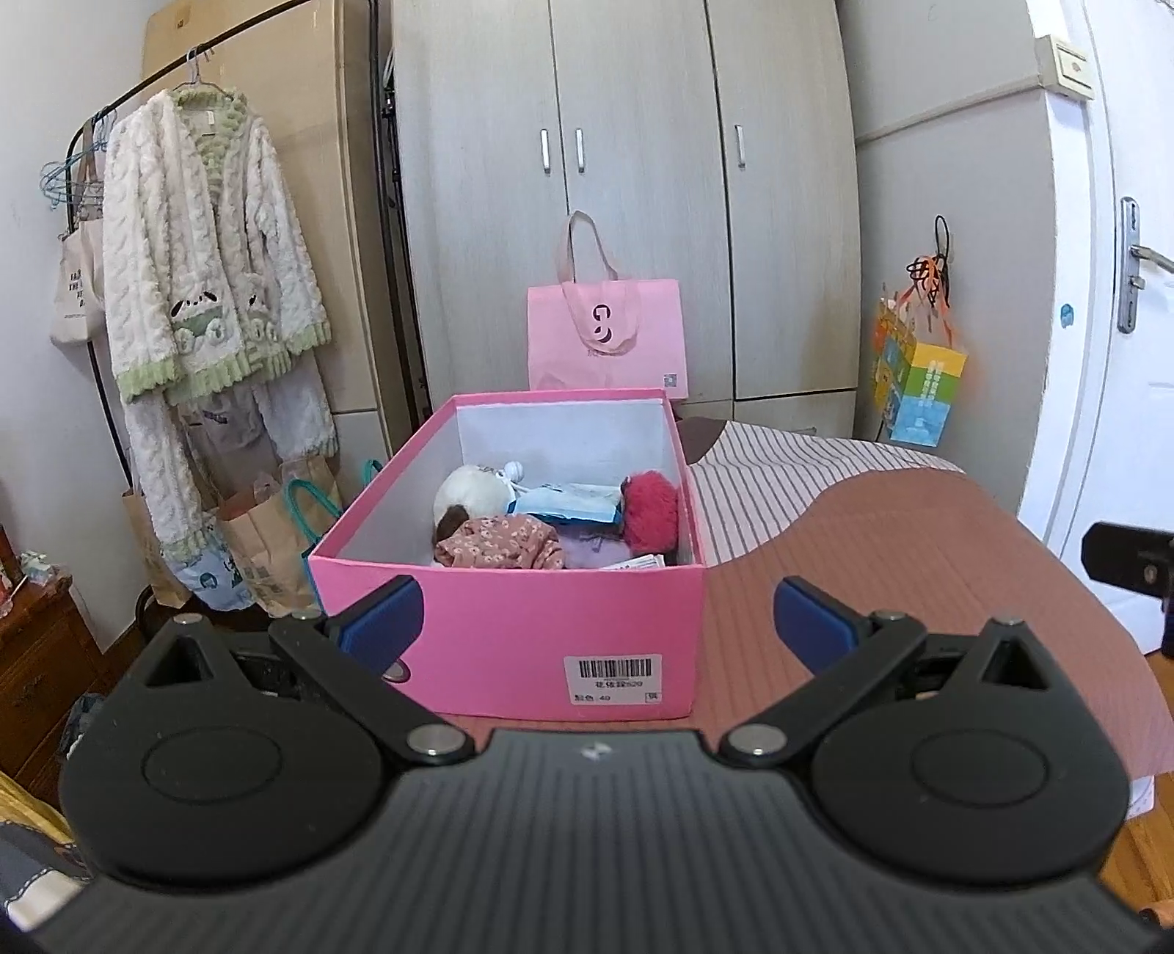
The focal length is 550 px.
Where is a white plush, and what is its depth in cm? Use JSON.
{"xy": [469, 492], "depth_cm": 42.3}
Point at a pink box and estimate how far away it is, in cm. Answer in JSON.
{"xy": [514, 624], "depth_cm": 26.1}
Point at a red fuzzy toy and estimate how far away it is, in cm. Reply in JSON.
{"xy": [651, 506], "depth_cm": 37.8}
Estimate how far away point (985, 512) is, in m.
0.457
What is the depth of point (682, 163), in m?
1.067
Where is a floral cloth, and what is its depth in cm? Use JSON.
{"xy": [499, 550], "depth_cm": 31.9}
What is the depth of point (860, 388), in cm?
130.1
